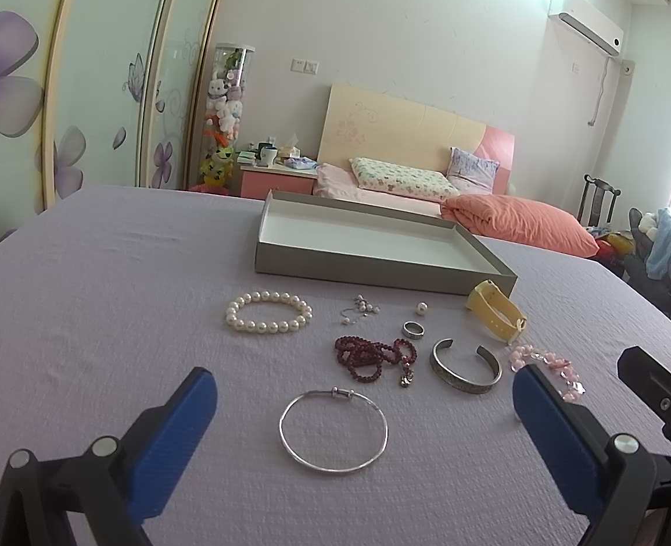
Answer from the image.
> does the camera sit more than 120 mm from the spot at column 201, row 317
Yes
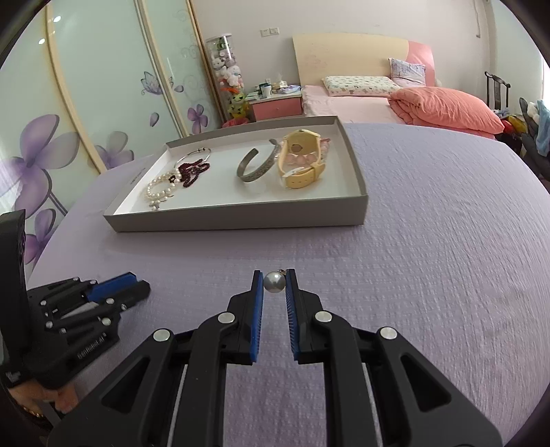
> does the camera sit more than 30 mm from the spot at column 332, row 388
Yes
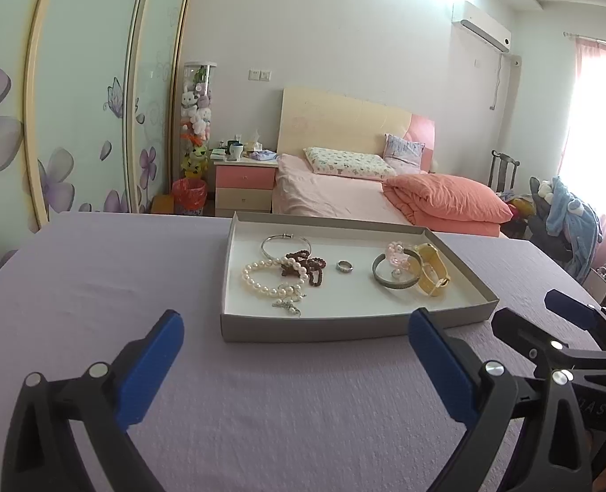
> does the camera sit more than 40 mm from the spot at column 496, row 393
Yes
